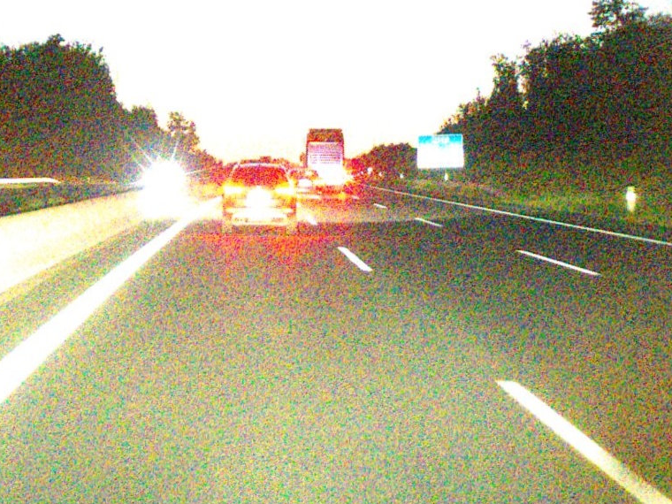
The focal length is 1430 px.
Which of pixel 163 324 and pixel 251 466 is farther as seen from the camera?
pixel 163 324

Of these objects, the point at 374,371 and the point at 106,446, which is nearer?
the point at 106,446

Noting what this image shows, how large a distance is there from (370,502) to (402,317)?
848cm

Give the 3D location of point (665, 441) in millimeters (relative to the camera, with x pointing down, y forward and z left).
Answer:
(1040, 8429, -1898)

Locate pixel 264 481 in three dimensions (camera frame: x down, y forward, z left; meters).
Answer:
(1.09, 7.20, 0.36)

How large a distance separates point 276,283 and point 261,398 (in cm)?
943

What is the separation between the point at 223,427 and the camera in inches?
341

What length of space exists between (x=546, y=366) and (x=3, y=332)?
506cm

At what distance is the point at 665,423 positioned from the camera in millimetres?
9143

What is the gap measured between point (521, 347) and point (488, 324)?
172cm

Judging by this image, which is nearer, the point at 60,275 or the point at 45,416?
the point at 45,416

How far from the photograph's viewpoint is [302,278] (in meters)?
20.3

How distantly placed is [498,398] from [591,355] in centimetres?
261

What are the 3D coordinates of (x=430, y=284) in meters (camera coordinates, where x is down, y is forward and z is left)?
(0.41, 19.67, -1.28)

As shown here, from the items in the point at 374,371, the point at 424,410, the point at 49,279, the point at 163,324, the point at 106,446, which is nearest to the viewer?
the point at 106,446

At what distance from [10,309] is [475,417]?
755 cm

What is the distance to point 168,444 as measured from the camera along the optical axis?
8034 millimetres

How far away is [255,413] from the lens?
9.11 m

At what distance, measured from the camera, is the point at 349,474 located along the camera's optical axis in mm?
7423

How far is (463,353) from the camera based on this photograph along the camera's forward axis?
1229cm

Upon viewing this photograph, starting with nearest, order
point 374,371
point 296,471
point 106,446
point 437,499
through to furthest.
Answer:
1. point 437,499
2. point 296,471
3. point 106,446
4. point 374,371

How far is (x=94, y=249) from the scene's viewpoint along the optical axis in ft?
86.8

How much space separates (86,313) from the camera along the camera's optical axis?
15060mm
